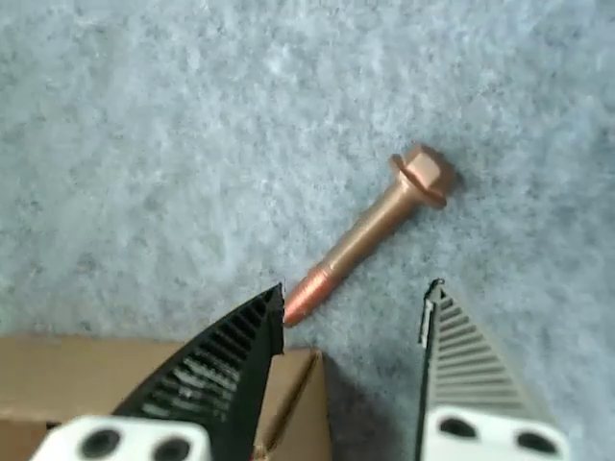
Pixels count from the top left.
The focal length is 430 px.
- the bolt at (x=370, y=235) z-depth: 128mm
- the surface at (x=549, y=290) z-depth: 126mm
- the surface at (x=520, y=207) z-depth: 122mm
